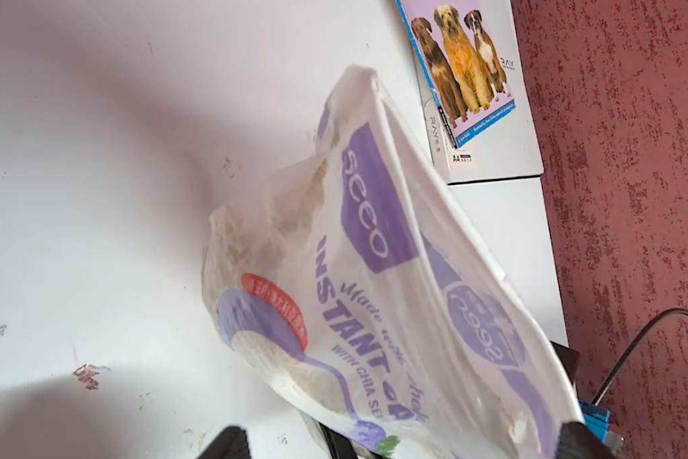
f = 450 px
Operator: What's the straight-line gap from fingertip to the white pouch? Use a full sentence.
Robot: Right now, the white pouch is 0.036 meters from the gripper tips.
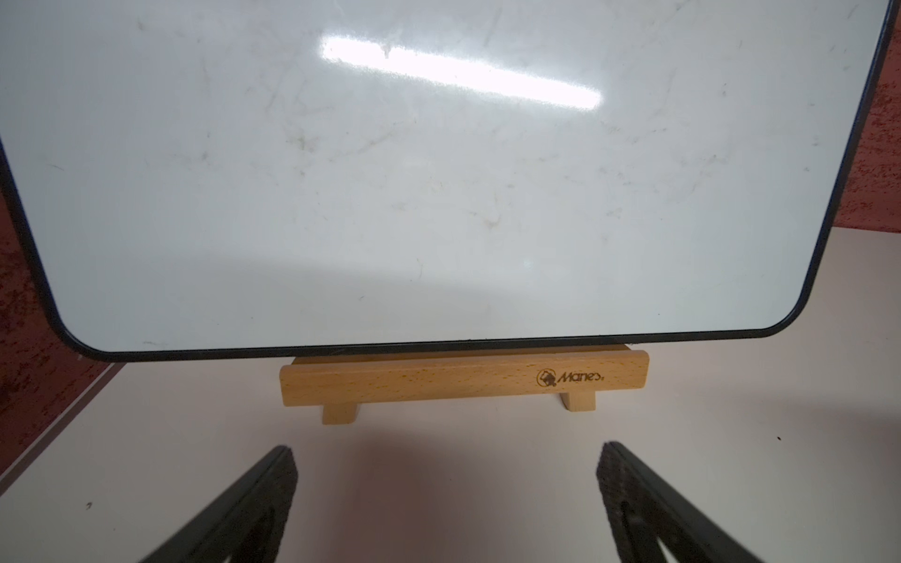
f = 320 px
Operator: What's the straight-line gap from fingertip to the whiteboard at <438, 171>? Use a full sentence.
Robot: Right now, the whiteboard is 0.115 meters from the gripper tips.
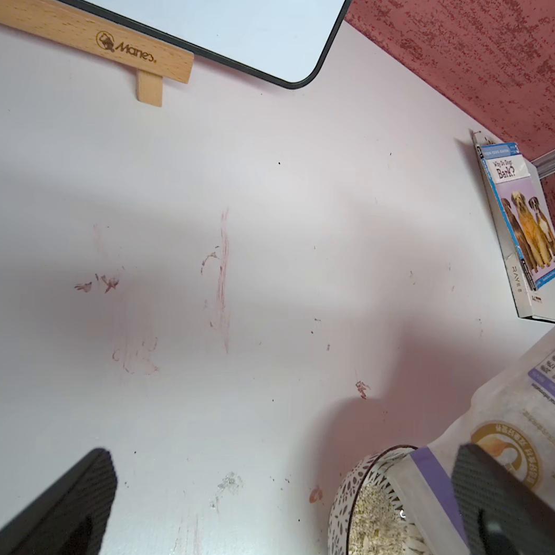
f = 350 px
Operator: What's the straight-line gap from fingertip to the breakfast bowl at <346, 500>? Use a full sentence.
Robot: Right now, the breakfast bowl at <346, 500> is 0.167 meters from the gripper tips.
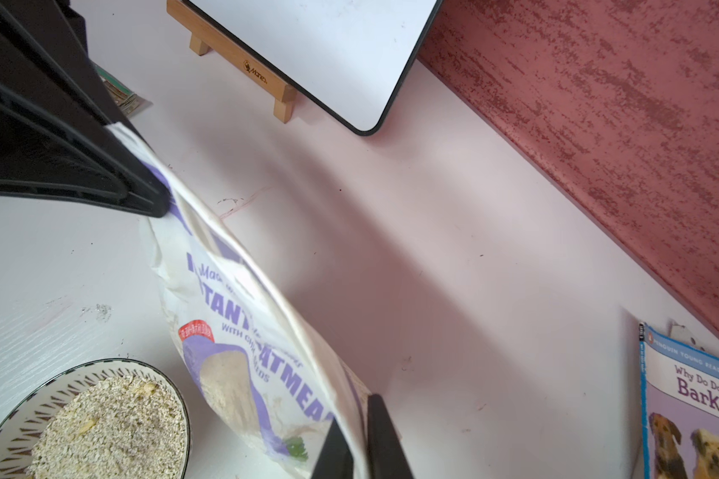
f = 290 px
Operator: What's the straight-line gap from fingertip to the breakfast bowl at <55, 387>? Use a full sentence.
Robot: Right now, the breakfast bowl at <55, 387> is 0.222 meters from the gripper tips.
